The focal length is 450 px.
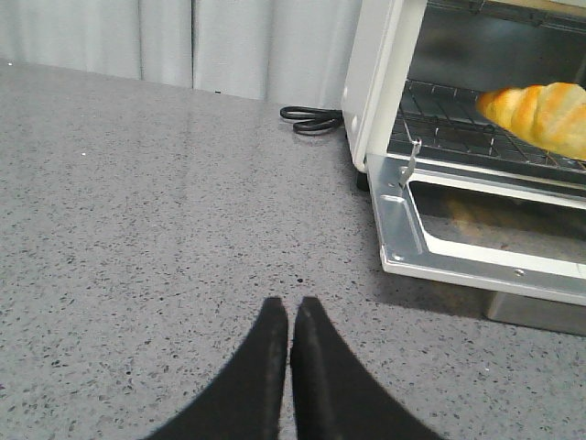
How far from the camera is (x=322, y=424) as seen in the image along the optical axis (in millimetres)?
63

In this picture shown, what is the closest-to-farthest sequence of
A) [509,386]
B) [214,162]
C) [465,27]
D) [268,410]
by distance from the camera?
1. [268,410]
2. [509,386]
3. [214,162]
4. [465,27]

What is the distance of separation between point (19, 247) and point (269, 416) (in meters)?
0.279

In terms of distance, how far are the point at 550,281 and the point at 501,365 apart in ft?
0.200

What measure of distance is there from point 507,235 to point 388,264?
183mm

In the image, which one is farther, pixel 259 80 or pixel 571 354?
pixel 259 80

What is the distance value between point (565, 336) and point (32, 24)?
71.3cm

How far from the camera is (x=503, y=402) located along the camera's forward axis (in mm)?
235

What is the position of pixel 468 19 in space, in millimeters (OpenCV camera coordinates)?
(210, -219, 548)

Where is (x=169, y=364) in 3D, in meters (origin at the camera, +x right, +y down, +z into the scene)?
(-0.061, 0.080, 0.225)

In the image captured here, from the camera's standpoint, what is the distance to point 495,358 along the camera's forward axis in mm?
261

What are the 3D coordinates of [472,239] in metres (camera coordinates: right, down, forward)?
(0.150, 0.032, 0.379)

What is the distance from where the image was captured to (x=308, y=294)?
287 mm

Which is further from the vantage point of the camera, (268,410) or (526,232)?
(526,232)

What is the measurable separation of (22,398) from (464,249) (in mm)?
255

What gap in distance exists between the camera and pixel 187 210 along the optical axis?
1.168ft

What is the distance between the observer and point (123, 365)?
22.0 centimetres

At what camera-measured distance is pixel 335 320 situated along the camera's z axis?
0.270 metres

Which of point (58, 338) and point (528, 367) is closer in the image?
point (58, 338)

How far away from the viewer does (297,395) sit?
0.099m

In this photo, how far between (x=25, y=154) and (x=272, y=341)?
39.3cm

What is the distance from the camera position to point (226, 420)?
0.064 m

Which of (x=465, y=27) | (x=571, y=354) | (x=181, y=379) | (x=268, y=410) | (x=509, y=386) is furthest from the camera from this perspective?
(x=465, y=27)
